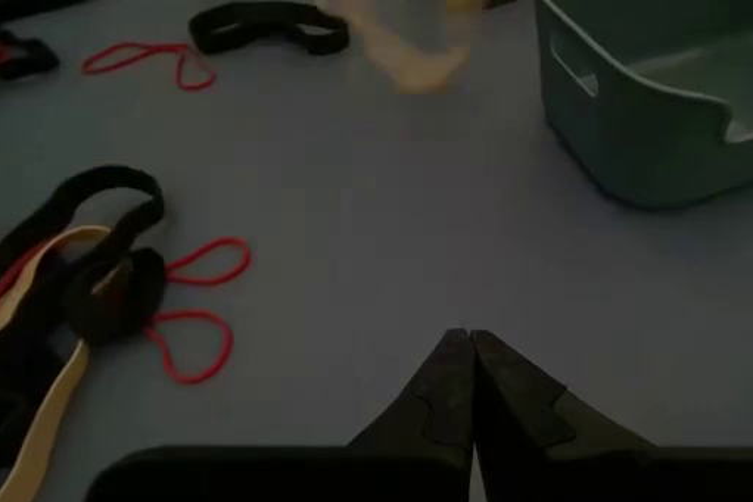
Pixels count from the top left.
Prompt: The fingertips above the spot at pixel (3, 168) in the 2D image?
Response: no

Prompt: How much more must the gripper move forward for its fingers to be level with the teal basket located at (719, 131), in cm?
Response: roughly 10.3 cm

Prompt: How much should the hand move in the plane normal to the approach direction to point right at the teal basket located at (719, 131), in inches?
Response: right by 4.2 in, up by 1.6 in

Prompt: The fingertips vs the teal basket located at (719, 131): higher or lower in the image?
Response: lower

